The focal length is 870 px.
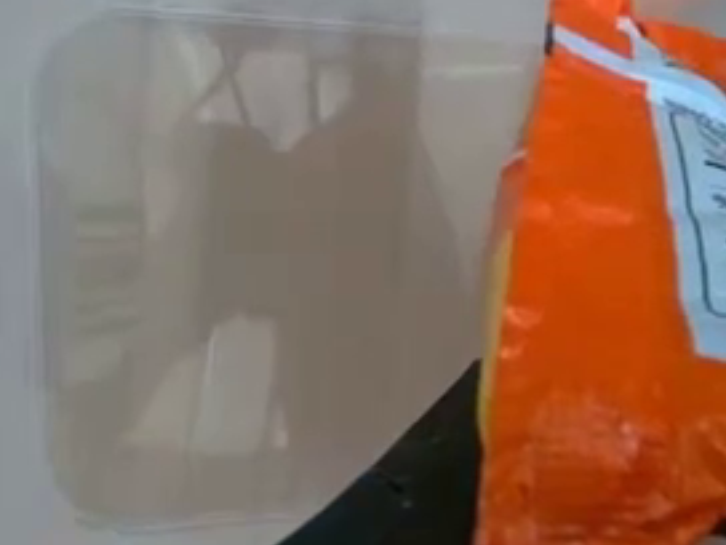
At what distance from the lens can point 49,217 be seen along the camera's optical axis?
7.58 inches

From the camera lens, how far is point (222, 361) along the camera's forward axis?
203mm

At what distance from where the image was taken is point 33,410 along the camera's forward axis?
19.8cm

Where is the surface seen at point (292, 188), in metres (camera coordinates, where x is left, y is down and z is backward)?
(0.015, -0.019, -0.200)

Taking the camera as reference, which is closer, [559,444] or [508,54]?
[559,444]

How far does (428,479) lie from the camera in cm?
7.2

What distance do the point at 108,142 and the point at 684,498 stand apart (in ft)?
0.523

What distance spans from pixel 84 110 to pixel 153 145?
0.015 meters

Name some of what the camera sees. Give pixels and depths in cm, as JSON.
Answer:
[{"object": "orange packet", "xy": [719, 340], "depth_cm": 6.4}]

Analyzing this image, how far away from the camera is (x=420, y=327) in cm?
21.0

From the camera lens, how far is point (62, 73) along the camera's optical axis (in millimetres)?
188

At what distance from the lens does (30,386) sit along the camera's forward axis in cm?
19.7

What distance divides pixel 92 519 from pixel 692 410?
17.1 cm

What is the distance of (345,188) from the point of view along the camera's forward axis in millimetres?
202

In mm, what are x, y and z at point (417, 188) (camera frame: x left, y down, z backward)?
(-13, -20, -205)

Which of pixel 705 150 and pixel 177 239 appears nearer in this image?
pixel 705 150
